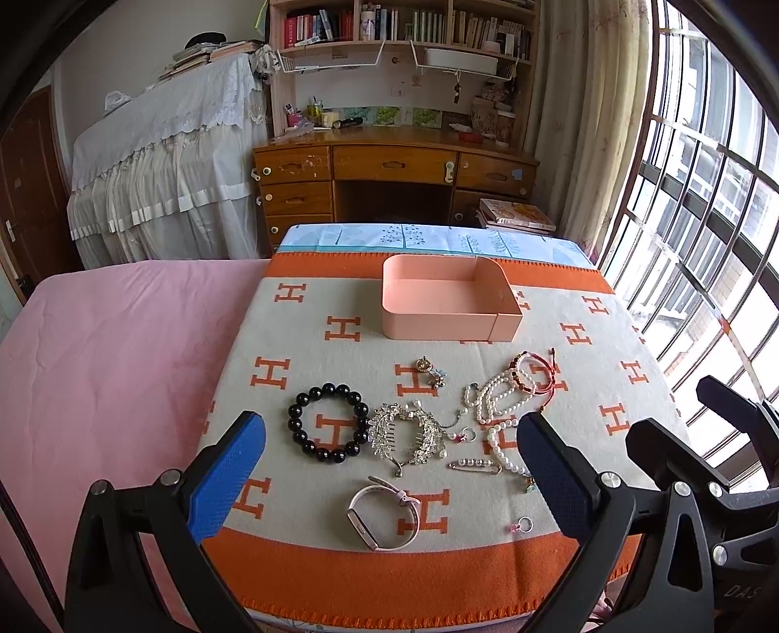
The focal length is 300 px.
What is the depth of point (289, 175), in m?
1.08
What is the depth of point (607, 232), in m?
0.67
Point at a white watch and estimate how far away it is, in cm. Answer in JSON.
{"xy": [381, 514], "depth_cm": 23.6}
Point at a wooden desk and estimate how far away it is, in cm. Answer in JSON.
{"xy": [394, 164], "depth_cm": 105.2}
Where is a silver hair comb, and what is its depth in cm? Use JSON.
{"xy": [407, 435], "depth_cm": 29.3}
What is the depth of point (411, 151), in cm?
100.5
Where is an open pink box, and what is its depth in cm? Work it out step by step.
Pixel: (449, 305)
Edge pixels: (382, 296), (517, 301)
Size in the image = sqrt((517 - 382)^2 + (301 - 296)^2) = 135 px
True size: about 19.2 cm
Distance from the camera = focal length * true size / size in the image = 300 * 19.2 / 135 = 42.7 cm
